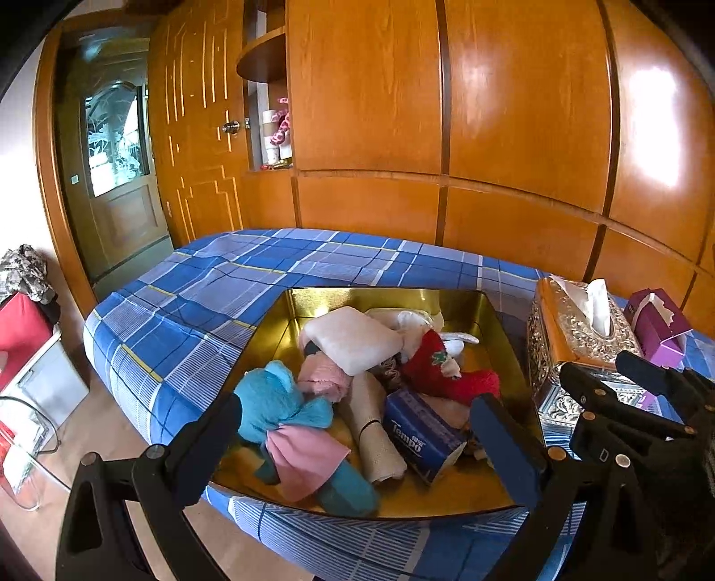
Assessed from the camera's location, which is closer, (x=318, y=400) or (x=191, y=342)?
(x=318, y=400)

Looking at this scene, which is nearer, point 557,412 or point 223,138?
point 557,412

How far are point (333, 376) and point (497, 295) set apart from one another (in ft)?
1.086

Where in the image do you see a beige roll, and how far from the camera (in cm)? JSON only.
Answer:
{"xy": [373, 424], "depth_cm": 20.4}

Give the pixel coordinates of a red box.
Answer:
(20, 335)

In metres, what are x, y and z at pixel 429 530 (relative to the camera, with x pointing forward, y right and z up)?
(0.160, 0.058, -0.172)

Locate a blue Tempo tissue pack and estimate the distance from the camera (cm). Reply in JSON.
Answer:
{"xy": [420, 436], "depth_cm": 18.3}

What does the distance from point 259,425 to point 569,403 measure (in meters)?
0.269

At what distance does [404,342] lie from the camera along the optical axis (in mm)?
245

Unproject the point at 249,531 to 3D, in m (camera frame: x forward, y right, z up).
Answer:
(0.189, -0.103, -0.213)

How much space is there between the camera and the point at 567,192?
0.405 metres

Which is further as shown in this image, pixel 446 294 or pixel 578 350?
pixel 446 294

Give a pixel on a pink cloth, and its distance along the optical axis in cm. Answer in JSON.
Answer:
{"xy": [304, 456], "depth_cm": 18.2}

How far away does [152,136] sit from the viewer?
118.7 cm

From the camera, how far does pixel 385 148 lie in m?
0.532

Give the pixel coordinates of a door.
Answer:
(120,187)

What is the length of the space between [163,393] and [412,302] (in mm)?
354

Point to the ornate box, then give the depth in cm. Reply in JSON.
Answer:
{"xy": [576, 330], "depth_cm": 19.4}

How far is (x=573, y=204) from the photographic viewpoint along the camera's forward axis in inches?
16.22

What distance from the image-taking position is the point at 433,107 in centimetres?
43.6

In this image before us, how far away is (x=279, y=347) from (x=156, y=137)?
191.4 centimetres

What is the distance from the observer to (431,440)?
7.01 inches

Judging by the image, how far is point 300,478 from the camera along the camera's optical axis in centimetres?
17.6
